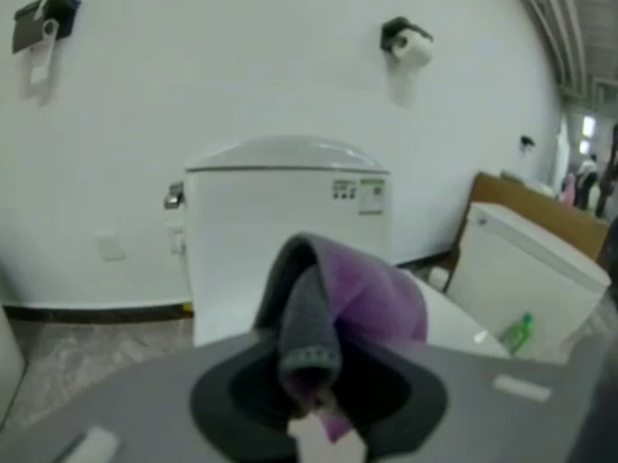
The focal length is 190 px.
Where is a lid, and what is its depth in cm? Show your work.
Position in the image: (285, 152)
Endpoints: (286, 168), (287, 135)
Size in the image = √((287 - 286)² + (168 - 135)²) = 33 px
Physical size ≈ 5.1 cm
Distance from the camera = focal length · physical size / size in the image = 190 · 5.1 / 33 = 29.4 cm
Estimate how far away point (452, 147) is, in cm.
80.7
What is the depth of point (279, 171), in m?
0.288
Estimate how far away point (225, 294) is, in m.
0.287
